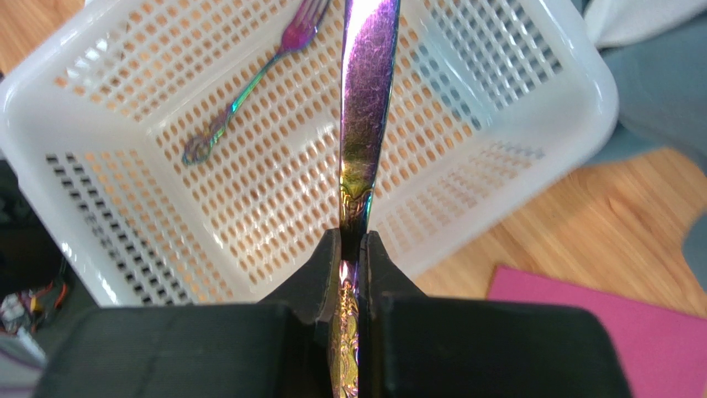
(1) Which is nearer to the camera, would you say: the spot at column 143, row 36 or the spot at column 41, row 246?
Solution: the spot at column 143, row 36
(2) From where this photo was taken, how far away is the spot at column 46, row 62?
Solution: around 24.8 centimetres
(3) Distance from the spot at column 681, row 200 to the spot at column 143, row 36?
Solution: around 46.3 centimetres
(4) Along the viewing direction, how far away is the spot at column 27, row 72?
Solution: around 24.7 centimetres
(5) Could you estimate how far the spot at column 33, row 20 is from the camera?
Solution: around 34.1 centimetres
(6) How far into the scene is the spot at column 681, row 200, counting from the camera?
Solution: around 30.4 centimetres
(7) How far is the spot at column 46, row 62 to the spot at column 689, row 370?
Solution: around 57.1 centimetres
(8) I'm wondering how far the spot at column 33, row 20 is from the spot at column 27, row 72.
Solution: around 14.8 centimetres
